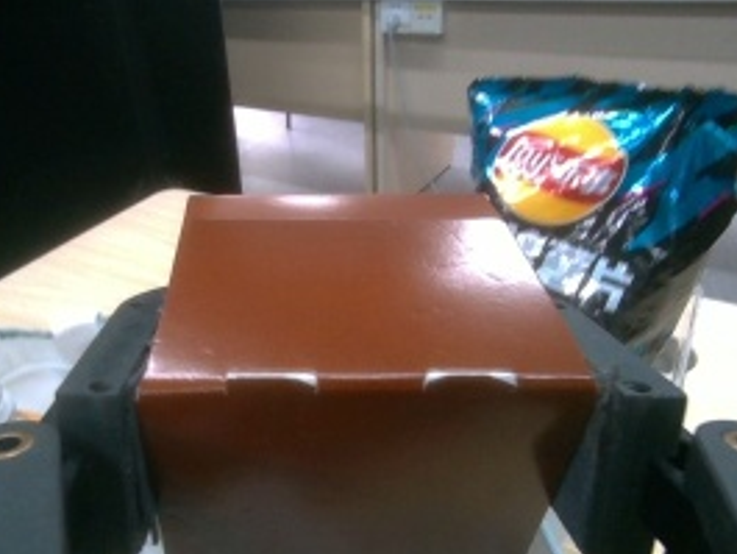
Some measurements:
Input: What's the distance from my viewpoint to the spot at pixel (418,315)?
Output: Depth: 8.1 cm.
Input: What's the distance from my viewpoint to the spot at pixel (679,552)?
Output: Depth: 7.2 cm.
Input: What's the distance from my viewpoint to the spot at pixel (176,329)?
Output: Depth: 7.4 cm.
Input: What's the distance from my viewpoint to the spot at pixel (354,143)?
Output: Depth: 251.1 cm.
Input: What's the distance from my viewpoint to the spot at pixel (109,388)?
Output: Depth: 6.7 cm.
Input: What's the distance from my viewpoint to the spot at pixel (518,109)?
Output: Depth: 34.1 cm.
